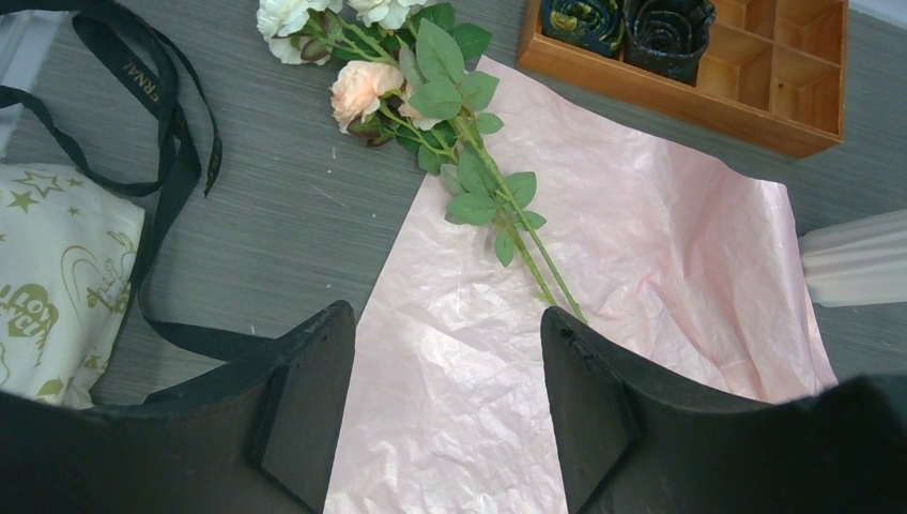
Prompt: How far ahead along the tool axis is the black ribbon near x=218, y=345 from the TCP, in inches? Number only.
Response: 4.0

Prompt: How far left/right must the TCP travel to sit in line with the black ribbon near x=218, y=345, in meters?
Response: 0.183 to the left

